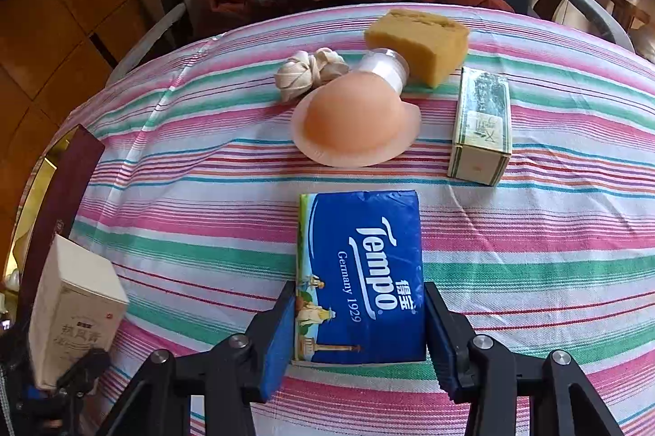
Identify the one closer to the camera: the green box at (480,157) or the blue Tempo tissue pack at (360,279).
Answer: The blue Tempo tissue pack.
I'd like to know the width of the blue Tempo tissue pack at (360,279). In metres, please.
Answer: 0.050m.
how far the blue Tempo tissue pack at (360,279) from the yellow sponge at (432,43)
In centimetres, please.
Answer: 15.6cm.
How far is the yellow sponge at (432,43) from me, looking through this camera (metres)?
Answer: 0.155m.
